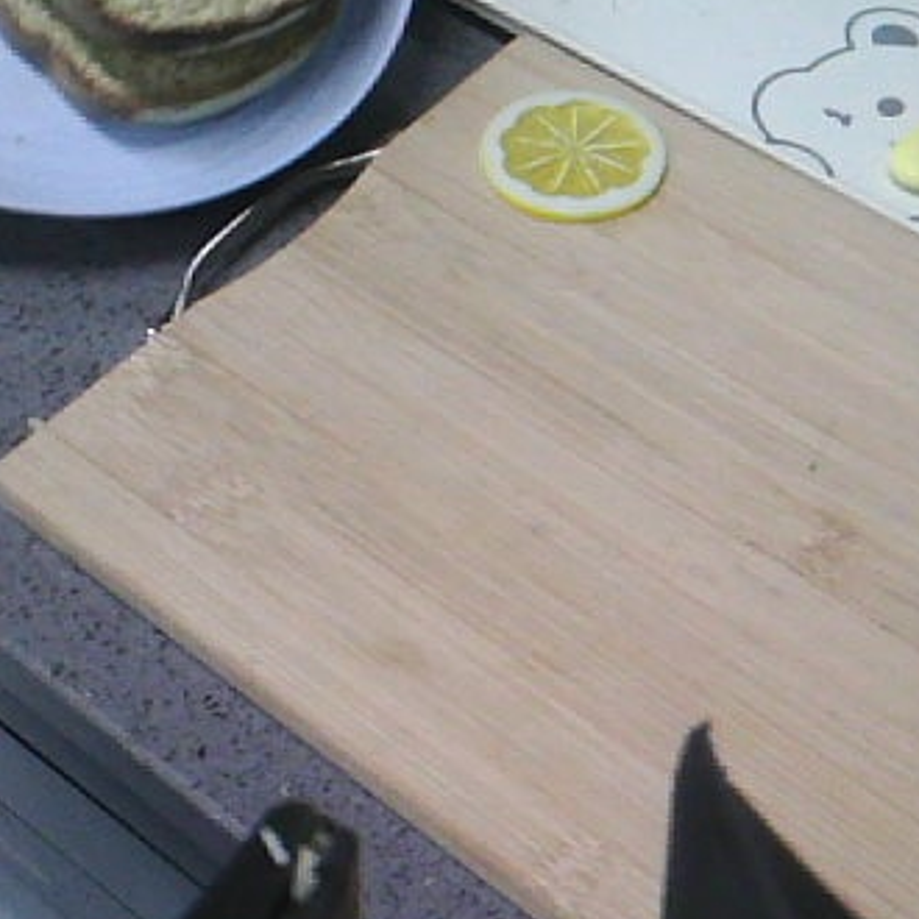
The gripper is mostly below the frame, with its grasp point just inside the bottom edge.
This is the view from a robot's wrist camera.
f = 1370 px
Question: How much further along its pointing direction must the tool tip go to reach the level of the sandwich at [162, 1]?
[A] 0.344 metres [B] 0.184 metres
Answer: [A] 0.344 metres

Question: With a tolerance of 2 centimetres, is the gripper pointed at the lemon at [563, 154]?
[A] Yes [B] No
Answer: [B] No

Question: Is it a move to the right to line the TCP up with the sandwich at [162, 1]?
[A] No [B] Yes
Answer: [A] No

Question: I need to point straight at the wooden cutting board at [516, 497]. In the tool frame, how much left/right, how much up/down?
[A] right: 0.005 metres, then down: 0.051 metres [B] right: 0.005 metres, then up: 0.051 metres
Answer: [A] right: 0.005 metres, then down: 0.051 metres

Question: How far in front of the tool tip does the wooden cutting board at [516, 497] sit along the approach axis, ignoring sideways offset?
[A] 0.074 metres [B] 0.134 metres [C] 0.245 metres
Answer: [C] 0.245 metres

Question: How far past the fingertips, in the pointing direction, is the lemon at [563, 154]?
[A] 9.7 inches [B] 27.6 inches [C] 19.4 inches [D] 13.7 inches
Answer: [D] 13.7 inches

